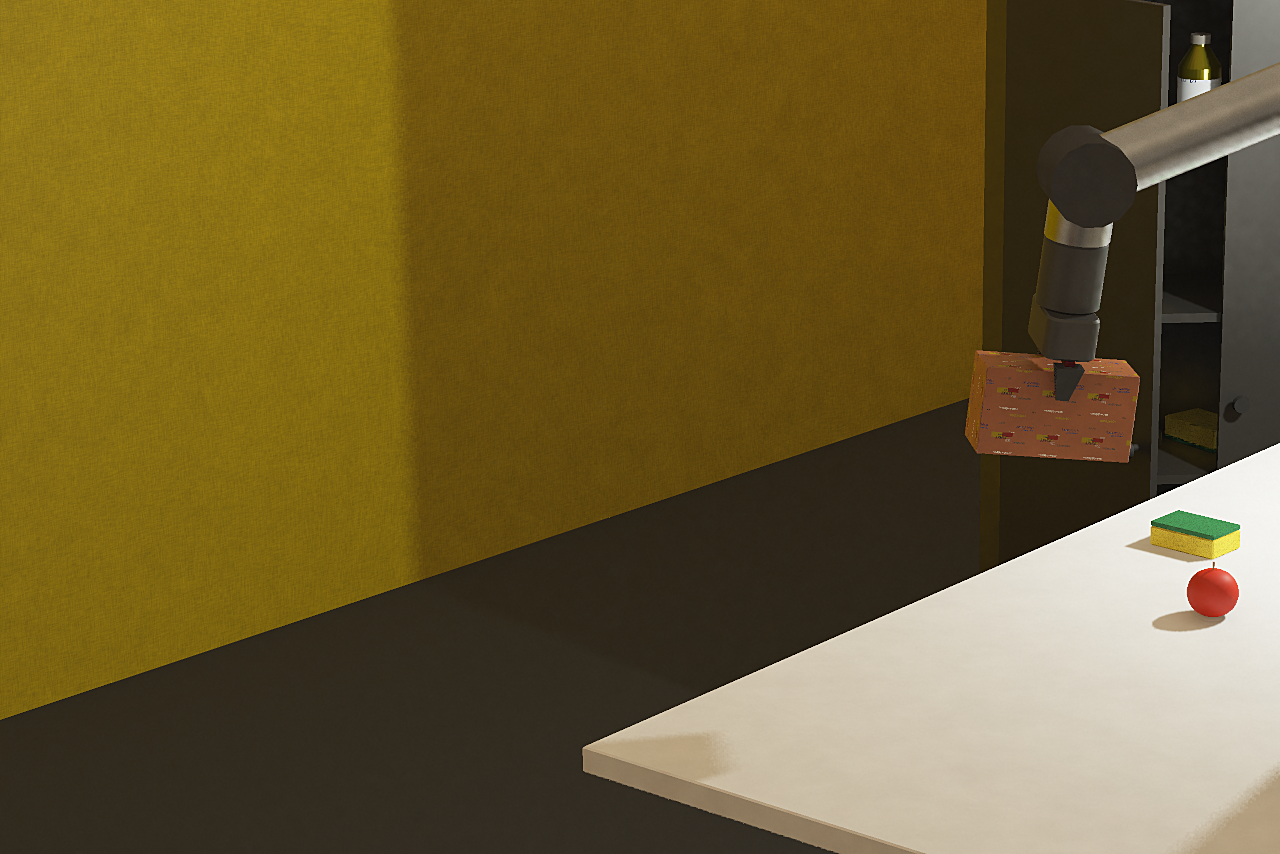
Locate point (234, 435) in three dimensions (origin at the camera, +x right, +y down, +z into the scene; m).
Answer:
(-0.728, 0.015, 5.821)

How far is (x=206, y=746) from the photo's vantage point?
5421mm

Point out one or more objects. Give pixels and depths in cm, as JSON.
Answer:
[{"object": "box", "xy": [1044, 422], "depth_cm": 357.5}]

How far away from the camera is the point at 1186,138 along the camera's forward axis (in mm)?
3478

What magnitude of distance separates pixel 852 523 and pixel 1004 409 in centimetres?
296.2

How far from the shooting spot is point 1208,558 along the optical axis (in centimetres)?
399.2

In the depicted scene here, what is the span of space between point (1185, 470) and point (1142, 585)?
1.165 m

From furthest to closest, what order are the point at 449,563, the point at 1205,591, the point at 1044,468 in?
the point at 449,563
the point at 1044,468
the point at 1205,591

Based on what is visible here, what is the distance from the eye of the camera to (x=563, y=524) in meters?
6.491

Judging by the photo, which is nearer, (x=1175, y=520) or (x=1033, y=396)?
(x=1033, y=396)

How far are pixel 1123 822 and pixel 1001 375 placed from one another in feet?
1.865

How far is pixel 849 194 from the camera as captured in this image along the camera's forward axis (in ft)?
22.812

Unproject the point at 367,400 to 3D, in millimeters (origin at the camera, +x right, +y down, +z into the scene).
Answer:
(-508, -49, 6042)

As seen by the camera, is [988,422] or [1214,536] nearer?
[988,422]

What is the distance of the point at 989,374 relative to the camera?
11.656ft

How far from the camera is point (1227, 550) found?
157.77 inches

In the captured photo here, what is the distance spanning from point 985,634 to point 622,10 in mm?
2839

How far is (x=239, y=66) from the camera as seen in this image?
567.5 centimetres
